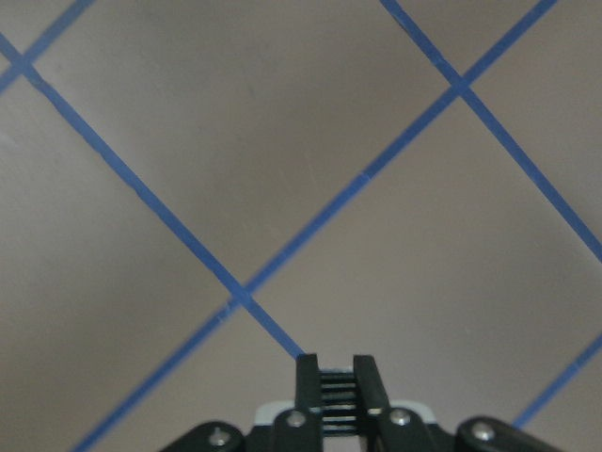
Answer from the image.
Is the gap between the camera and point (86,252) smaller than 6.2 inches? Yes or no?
No.
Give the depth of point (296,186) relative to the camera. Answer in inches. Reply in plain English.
It's about 13.6 inches away.
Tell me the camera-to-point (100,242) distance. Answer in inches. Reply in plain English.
It's roughly 13.4 inches from the lens.
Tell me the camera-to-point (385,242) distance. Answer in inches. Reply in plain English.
Approximately 13.8 inches.
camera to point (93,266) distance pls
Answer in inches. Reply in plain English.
It's 13.5 inches away.
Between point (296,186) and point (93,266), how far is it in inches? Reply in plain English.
Around 6.7 inches.
